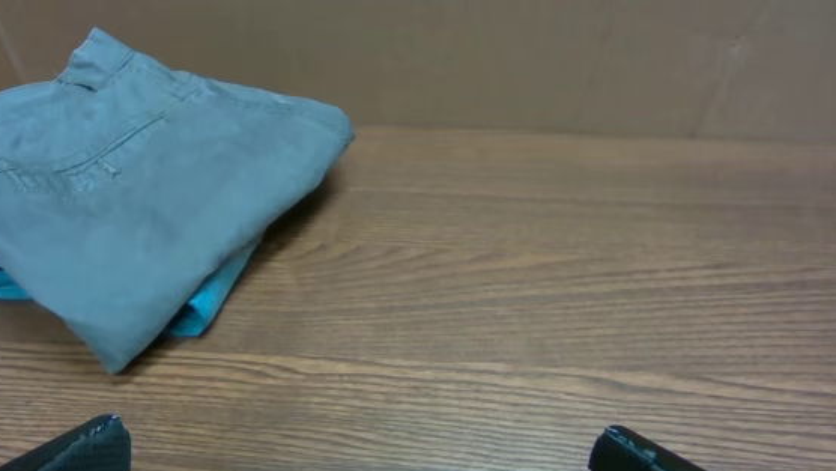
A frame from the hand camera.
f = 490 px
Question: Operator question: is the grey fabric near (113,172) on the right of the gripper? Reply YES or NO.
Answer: NO.

